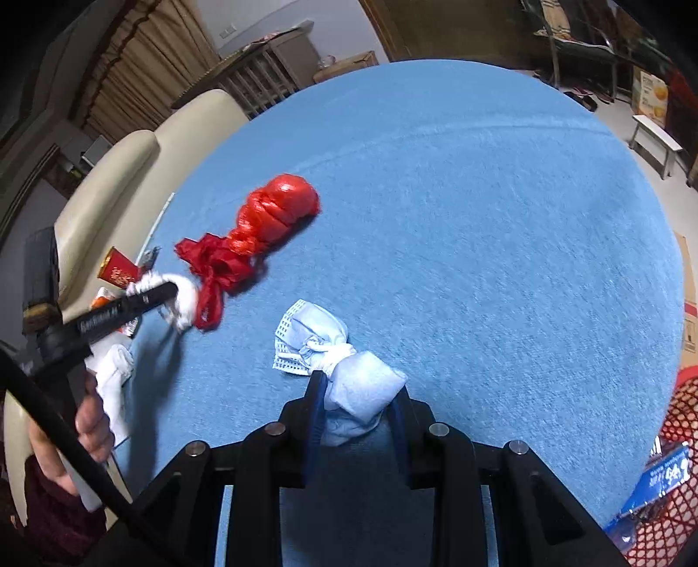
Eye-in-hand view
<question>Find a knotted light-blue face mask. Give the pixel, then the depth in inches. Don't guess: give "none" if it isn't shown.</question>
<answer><331, 353>, 5.0in</answer>
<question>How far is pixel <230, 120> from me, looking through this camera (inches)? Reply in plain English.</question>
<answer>Looking through the camera, pixel <230, 120> is about 26.9in away.</answer>
